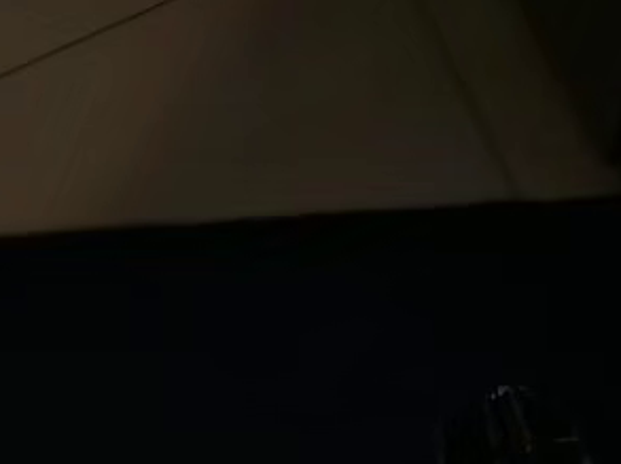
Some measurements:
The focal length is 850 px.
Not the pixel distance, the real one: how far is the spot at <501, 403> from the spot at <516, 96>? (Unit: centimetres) 67 centimetres.
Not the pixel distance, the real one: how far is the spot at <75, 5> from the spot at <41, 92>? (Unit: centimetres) 9 centimetres.
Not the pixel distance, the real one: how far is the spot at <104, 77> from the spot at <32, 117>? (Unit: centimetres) 7 centimetres.
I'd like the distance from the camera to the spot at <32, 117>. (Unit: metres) 0.83 metres.
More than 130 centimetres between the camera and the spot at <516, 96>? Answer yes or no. No.
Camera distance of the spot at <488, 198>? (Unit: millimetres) 697 millimetres.
